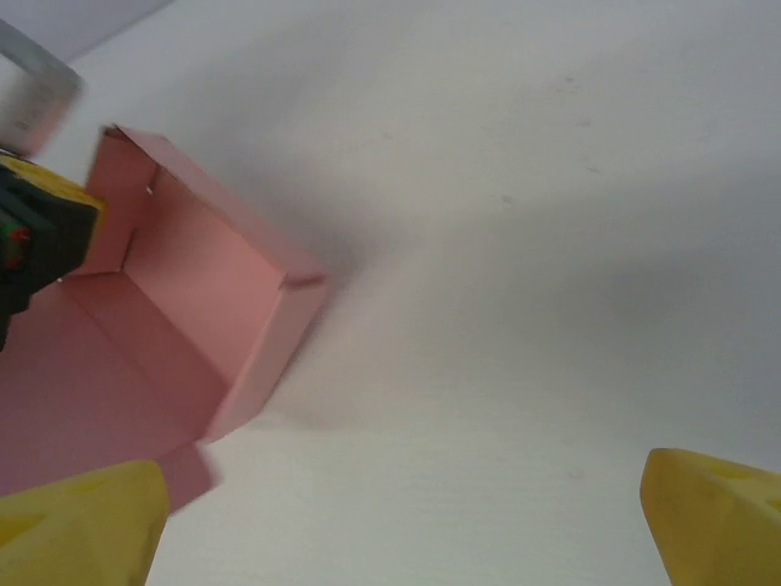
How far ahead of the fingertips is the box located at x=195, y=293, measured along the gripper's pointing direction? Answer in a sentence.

Ignoring sideways offset, the box located at x=195, y=293 is ahead of the fingertips along the tool axis by 16.2 centimetres.

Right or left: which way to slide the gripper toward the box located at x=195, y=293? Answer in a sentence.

To line up with the box located at x=195, y=293, the gripper must shift left.

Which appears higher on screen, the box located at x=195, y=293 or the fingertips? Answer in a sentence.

In the photo, the box located at x=195, y=293 appears higher than the fingertips.

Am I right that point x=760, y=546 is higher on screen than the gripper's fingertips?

No.

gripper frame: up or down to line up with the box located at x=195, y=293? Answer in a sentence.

In the gripper frame, the vertical direction toward the box located at x=195, y=293 is down.

